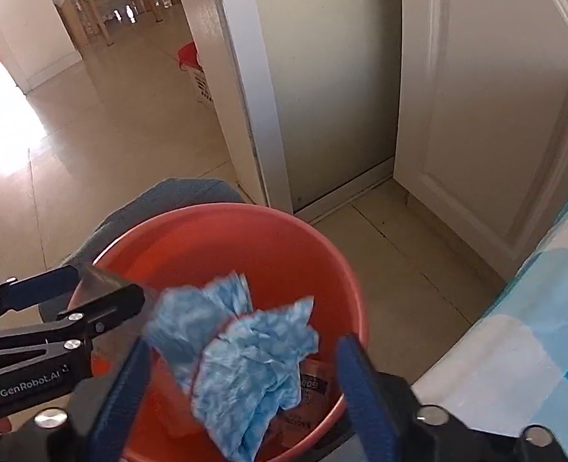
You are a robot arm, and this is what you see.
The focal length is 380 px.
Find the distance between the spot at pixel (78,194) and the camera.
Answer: From the lens, the spot at pixel (78,194) is about 1154 millimeters away.
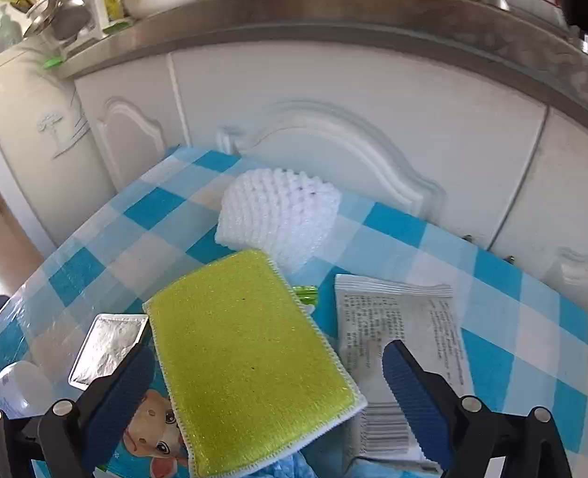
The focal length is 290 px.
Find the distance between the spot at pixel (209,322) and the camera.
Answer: From the lens, the spot at pixel (209,322) is about 147 millimeters away.
